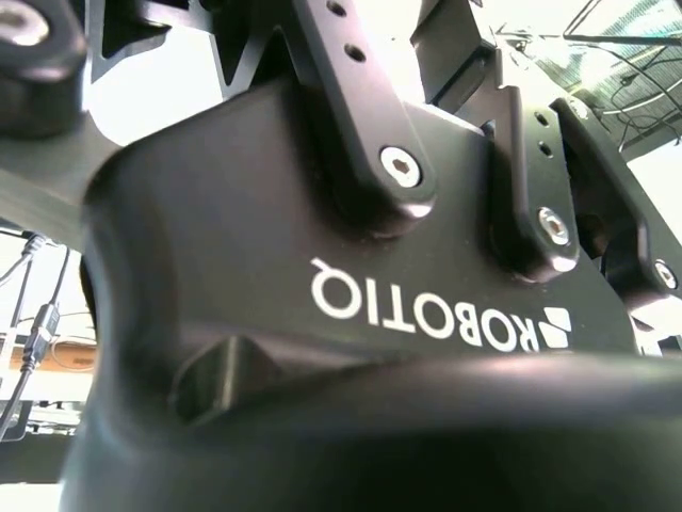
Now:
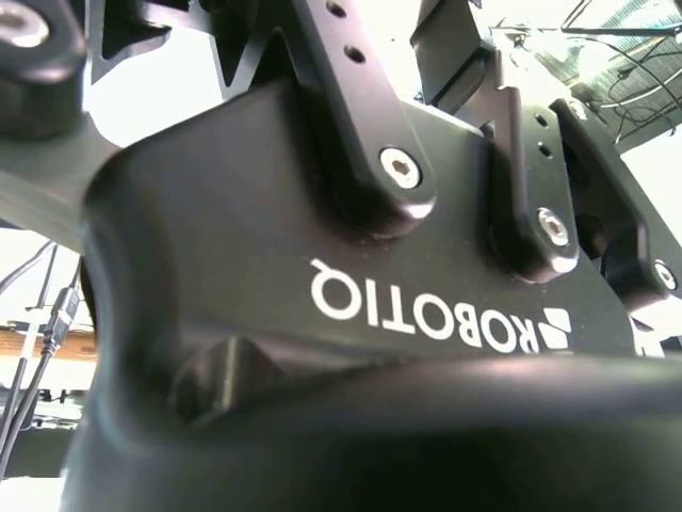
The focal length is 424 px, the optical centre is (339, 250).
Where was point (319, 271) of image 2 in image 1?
moved
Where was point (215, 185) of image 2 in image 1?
moved
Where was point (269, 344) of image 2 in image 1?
moved
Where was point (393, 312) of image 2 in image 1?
moved
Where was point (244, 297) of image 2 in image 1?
moved
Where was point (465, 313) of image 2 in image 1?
moved
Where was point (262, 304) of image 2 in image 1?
moved
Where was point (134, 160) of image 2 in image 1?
on the gripper
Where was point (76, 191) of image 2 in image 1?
moved
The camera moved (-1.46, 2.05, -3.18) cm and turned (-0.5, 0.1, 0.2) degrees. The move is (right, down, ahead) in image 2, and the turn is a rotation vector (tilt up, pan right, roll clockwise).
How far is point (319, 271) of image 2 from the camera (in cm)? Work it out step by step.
Match in image 1: it moved, so can't triangulate
Estimated depth: about 7.3 cm
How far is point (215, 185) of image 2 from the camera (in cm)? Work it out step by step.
Match in image 1: it moved, so can't triangulate
Estimated depth: about 7.2 cm
